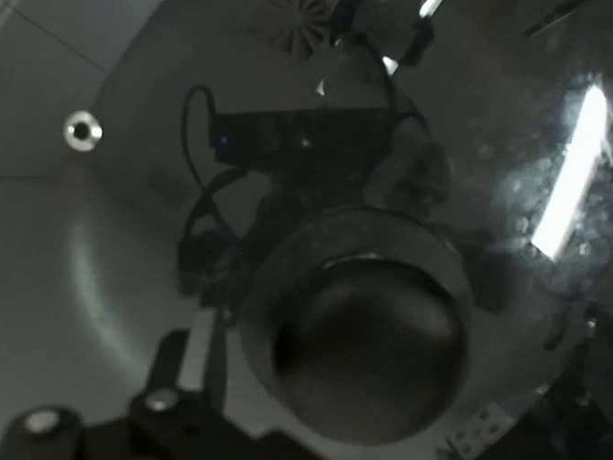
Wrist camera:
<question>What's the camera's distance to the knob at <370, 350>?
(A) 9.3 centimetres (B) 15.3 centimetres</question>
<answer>B</answer>
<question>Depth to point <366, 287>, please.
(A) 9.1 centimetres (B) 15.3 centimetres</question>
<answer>B</answer>
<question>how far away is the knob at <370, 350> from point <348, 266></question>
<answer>2.0 centimetres</answer>
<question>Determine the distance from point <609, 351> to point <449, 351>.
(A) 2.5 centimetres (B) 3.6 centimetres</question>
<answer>B</answer>
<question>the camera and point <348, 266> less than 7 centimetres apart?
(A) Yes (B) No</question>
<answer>B</answer>
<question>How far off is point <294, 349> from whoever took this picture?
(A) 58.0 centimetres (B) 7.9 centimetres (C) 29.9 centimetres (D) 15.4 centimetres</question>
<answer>D</answer>
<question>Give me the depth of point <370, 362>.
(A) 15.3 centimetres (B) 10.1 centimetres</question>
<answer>A</answer>
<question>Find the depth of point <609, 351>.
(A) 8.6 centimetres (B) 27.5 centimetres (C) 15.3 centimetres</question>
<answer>C</answer>
